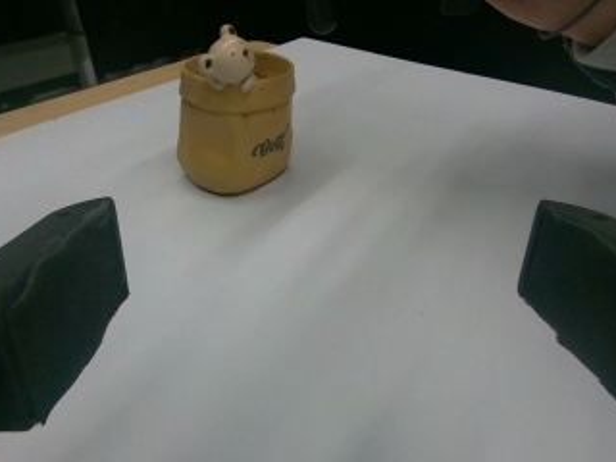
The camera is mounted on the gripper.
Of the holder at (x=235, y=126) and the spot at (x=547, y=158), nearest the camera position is the holder at (x=235, y=126).
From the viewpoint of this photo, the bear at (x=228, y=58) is twenty-three centimetres away.
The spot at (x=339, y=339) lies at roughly twenty centimetres from the camera.
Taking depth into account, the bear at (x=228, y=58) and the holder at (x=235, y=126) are four centimetres apart.
